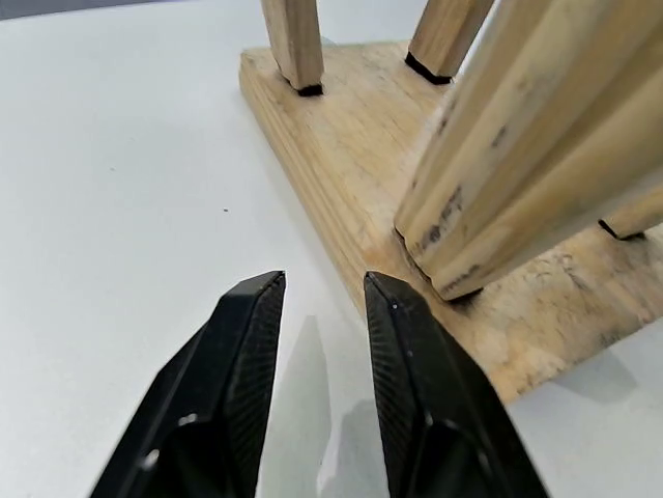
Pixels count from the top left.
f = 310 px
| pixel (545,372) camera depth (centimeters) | 10.6 |
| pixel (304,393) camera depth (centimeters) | 10.8 |
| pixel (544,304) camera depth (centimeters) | 11.9 |
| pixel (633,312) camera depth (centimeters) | 12.4 |
